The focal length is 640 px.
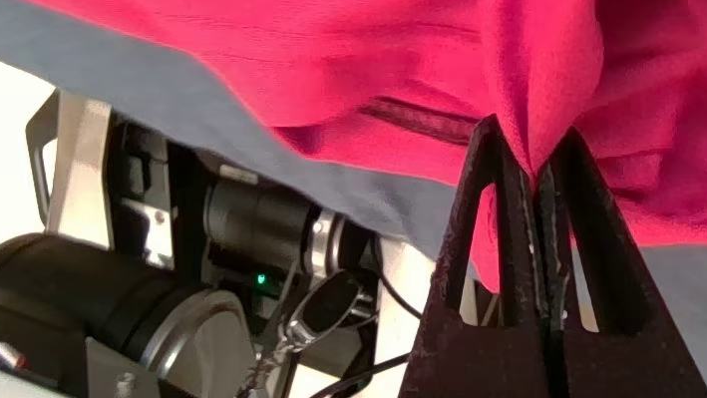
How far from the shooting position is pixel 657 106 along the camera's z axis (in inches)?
5.08

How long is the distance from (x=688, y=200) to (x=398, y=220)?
96 millimetres

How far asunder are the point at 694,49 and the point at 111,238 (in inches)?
29.64

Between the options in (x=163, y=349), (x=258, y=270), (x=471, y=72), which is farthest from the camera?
(x=258, y=270)

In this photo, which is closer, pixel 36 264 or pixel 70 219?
pixel 36 264

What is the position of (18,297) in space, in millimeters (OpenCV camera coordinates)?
(-227, 66, 493)

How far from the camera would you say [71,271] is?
0.52m

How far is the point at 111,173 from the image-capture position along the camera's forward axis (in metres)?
0.75

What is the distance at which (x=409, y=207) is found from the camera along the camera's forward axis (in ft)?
0.67

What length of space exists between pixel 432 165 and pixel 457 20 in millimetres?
43

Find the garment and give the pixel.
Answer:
(525, 40)

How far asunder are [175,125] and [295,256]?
49.8 cm

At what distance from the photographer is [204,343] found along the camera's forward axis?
1.681 feet

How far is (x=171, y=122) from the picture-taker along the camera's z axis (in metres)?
0.24

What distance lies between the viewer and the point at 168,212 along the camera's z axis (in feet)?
2.58

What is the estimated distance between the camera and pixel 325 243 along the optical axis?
2.345 feet

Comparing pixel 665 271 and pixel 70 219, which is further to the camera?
pixel 70 219

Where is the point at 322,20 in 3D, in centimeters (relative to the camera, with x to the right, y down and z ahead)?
(-0.7, -4.2, 15.2)
